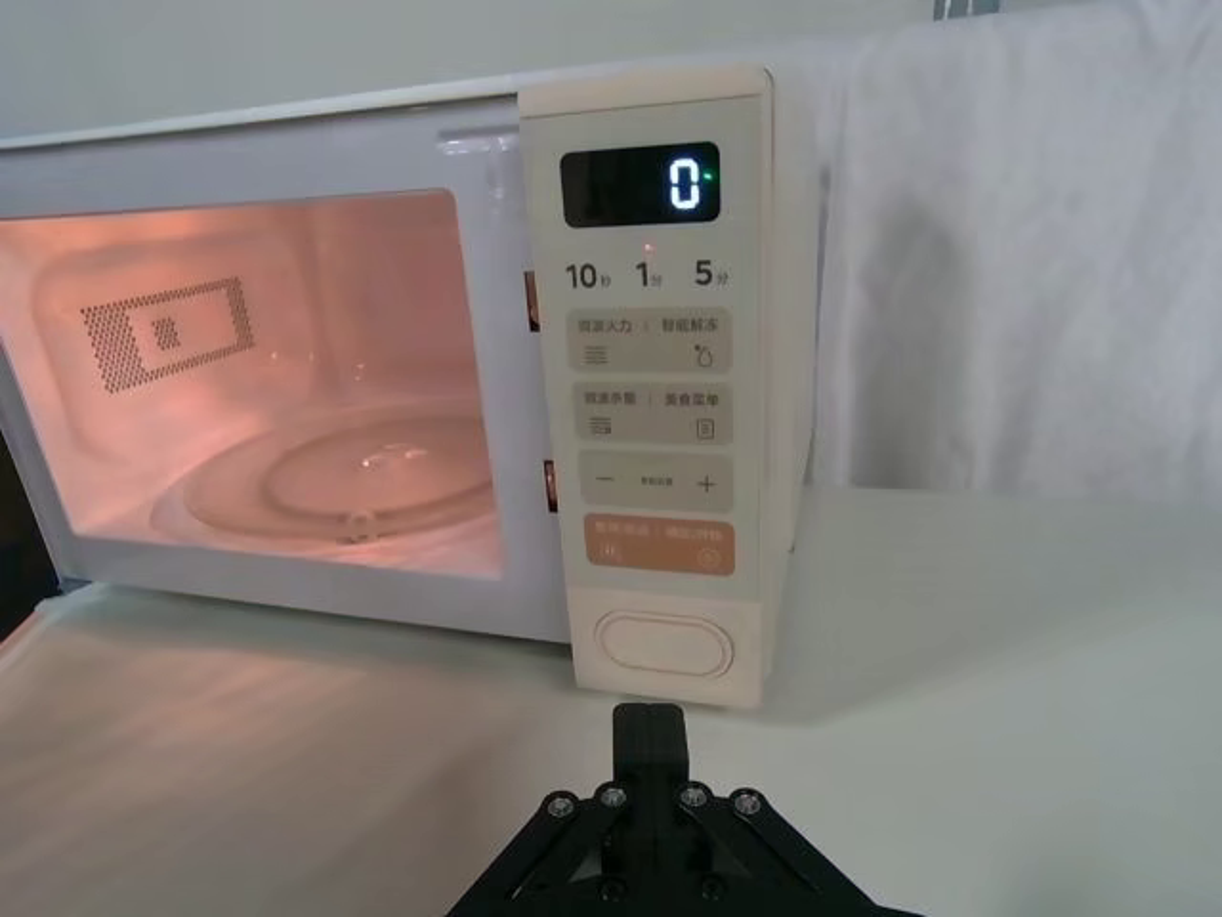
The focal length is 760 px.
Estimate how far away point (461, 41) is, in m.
0.75
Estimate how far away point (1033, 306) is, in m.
0.53
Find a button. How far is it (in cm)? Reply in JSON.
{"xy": [663, 644], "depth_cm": 30.8}
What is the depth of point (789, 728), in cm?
31.9
